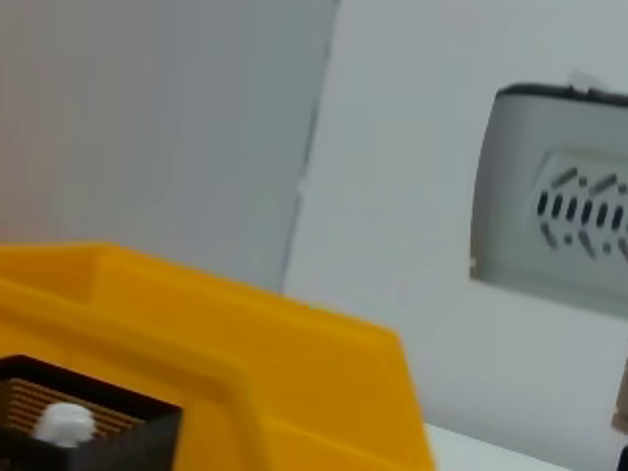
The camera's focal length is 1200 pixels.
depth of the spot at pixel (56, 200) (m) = 0.65
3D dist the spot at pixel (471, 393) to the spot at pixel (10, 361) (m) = 0.52
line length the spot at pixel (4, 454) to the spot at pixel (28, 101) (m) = 0.29
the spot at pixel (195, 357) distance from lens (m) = 0.46
